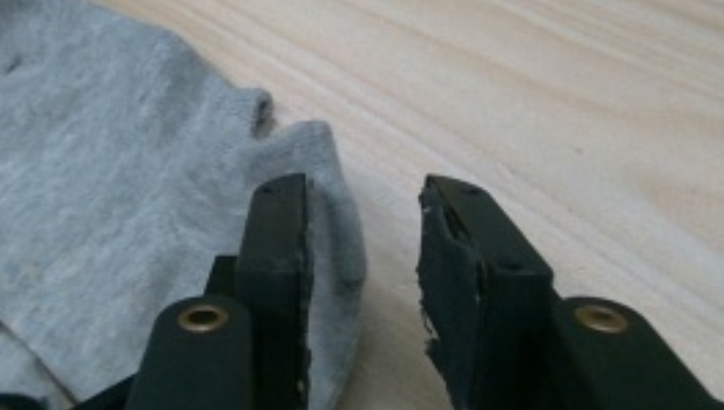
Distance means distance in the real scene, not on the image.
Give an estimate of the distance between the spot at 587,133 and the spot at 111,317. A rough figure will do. 0.11 m.
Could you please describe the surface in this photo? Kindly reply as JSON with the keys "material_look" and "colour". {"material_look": "wood grain", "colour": "light tan"}
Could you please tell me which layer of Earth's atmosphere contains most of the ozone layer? The stratosphere
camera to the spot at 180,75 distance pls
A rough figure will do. 0.15 m.
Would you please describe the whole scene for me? A black two-fingered gripper reaches in from the bottom of the view, with its jaws open and the inner edge of the right one looking worn. A piece of soft grey fabric lies on the left, with its edge by the left jaw. The rest of the view is a pale surface with a wood grain.
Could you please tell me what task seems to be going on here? Handling or grasping a piece of fabric
